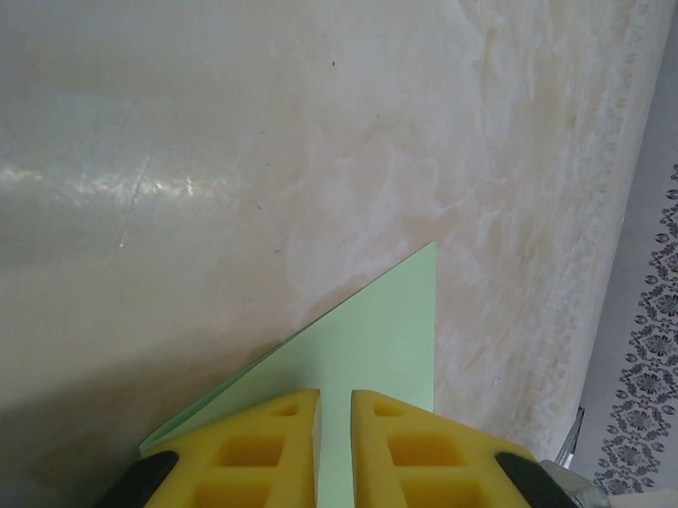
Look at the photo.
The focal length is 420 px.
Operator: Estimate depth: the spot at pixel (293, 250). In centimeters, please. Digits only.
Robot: 8.5
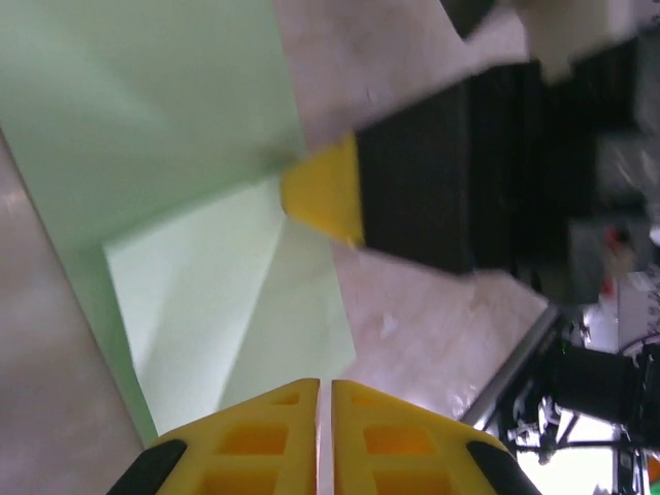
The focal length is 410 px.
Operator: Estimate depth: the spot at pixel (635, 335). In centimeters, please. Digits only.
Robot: 61.0
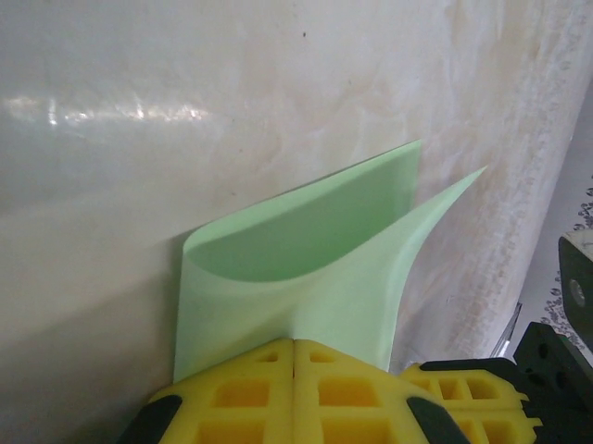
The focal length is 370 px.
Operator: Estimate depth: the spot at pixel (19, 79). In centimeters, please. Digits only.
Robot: 3.9
